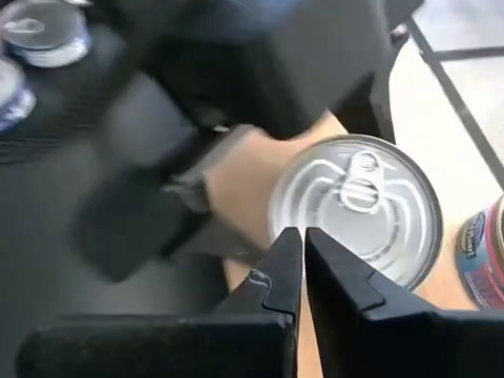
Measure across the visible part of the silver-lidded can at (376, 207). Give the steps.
True size ≈ 8.5 cm
Edges: (283, 173), (441, 231)
Size in pixels = √((441 - 283)² + (231 - 173)²) = 168 px
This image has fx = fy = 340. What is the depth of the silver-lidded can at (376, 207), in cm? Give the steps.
Distance = focal length × true size / size in pixels = 340 × 8.5 / 168 = 17.2 cm
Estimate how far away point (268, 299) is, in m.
0.063
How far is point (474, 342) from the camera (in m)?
0.035
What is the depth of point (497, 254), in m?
0.171
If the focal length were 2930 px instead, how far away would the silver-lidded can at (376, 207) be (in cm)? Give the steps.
Distance = focal length × true size / size in pixels = 2930 × 8.5 / 168 = 148.2 cm
